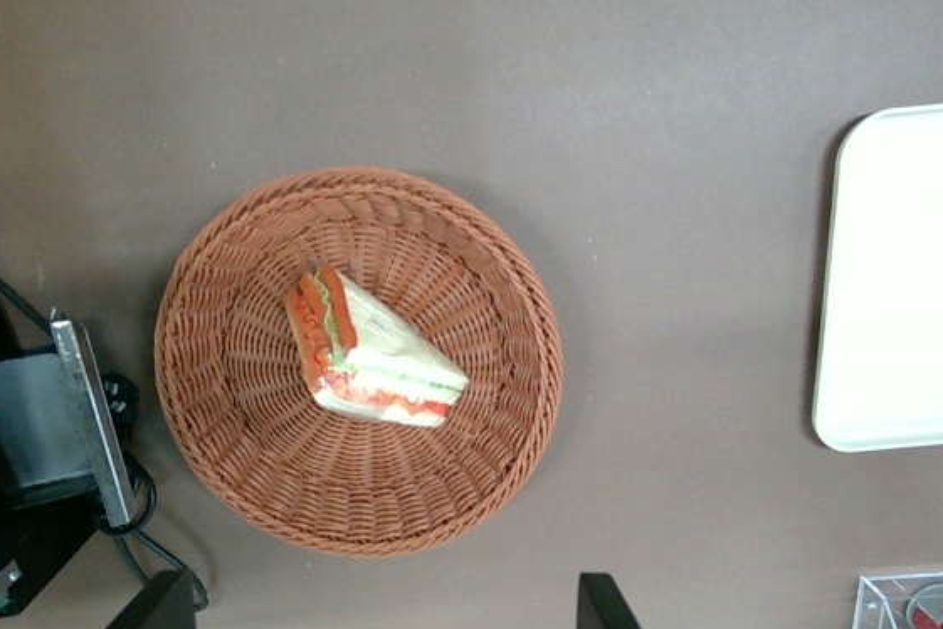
For the round reddish-brown basket @ 234,448, the width is 29.2 centimeters.
Of the sandwich @ 368,355 and the beige tray @ 898,296, the more distant from the viewpoint is the beige tray.
